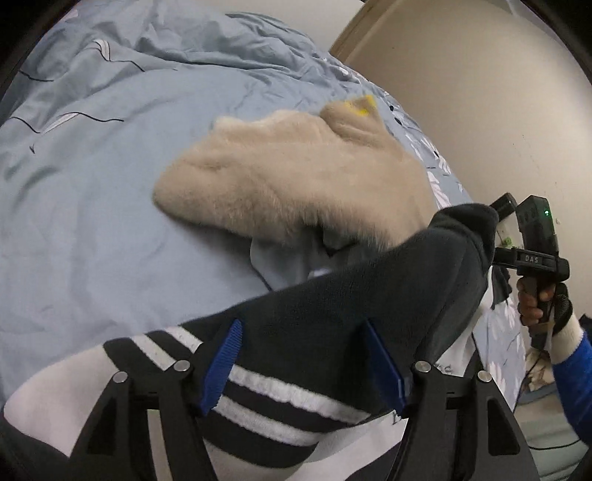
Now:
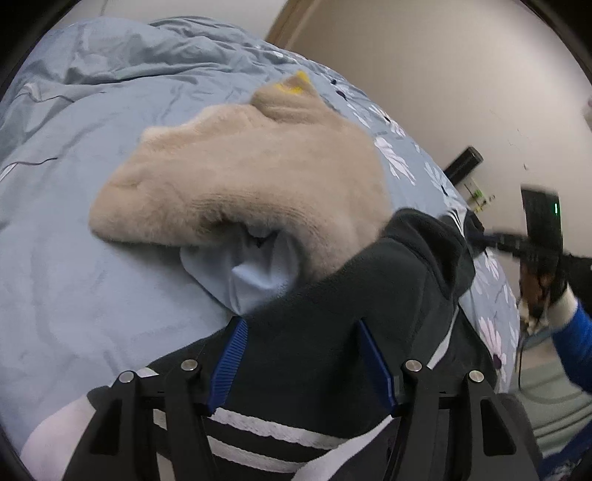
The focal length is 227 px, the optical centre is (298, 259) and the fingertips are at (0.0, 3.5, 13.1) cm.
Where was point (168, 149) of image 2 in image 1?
[243, 143]
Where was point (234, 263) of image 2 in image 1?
[305, 266]
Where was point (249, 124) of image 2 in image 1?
[319, 136]
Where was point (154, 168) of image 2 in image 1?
[240, 157]
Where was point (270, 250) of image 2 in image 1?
[343, 263]
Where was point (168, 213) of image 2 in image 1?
[257, 205]
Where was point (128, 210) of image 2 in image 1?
[208, 191]
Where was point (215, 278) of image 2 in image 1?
[282, 276]
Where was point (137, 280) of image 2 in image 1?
[196, 260]
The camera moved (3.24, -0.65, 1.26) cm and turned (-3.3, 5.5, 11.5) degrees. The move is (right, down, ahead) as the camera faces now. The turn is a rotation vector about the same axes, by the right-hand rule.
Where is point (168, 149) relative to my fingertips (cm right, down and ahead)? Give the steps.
Same point in image 1: (243, 143)
Lens distortion: too large to triangulate
Depth by eye ≈ 18.9 cm
Right of the camera ≈ -13.7 cm
Down from the camera ≈ -11.5 cm
Offset = (right, down, depth) - fingertips = (-13.7, -11.5, 18.9) - (0.0, 3.5, 13.1) = (-13.7, -15.0, 5.8) cm
Would the fingertips close on that exact spot? no
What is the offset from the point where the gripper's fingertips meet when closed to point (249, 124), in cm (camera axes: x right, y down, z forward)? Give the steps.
Same point in image 1: (319, 136)
Lens distortion: too large to triangulate
Depth by eye ≈ 26.3 cm
Right of the camera ≈ -6.6 cm
Down from the camera ≈ -18.1 cm
Offset = (right, down, depth) - fingertips = (-6.6, -18.1, 26.3) - (0.0, 3.5, 13.1) = (-6.6, -21.6, 13.2) cm
Would the fingertips close on that exact spot? no
